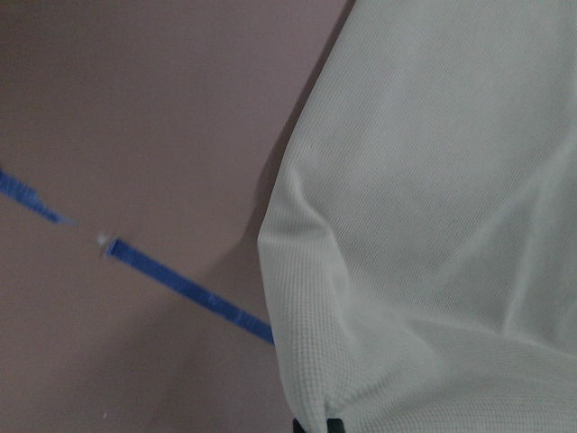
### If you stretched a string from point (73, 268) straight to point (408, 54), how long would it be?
0.239 m

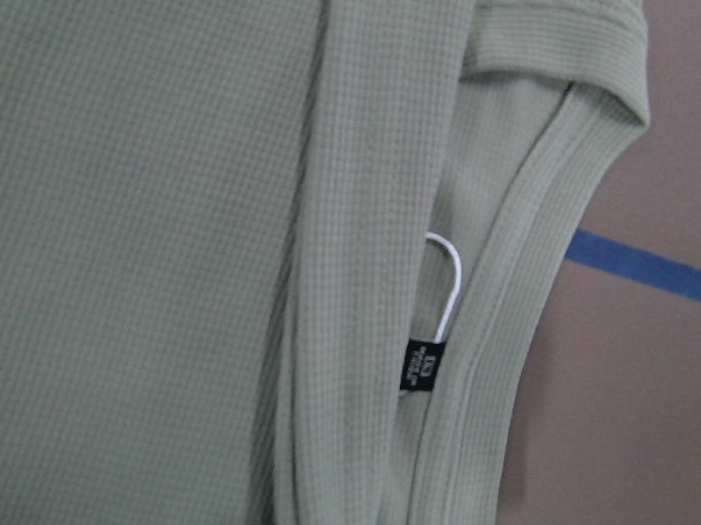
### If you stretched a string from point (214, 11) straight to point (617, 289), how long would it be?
0.140 m

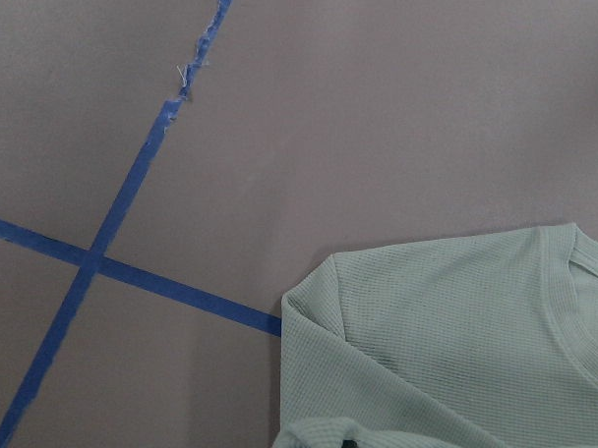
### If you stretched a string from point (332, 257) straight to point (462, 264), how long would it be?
0.083 m

